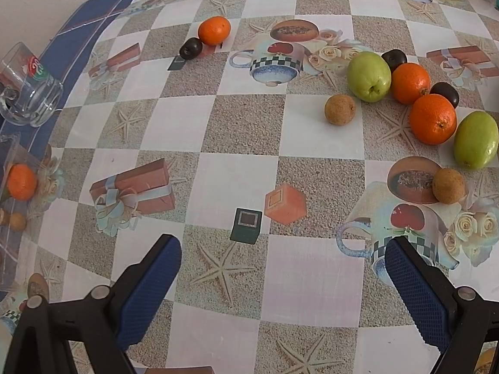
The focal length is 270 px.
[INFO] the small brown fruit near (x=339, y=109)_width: 24 mm
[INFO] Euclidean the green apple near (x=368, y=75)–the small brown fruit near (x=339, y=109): 36 mm
